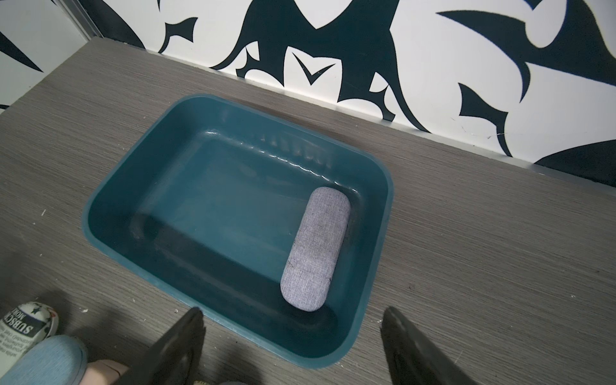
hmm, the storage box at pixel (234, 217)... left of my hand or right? left
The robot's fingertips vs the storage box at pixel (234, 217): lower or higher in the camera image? lower
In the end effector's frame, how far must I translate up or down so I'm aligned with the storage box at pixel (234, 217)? down 88 mm
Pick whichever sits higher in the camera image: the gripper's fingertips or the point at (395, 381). the gripper's fingertips
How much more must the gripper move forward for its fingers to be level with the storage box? 216 mm
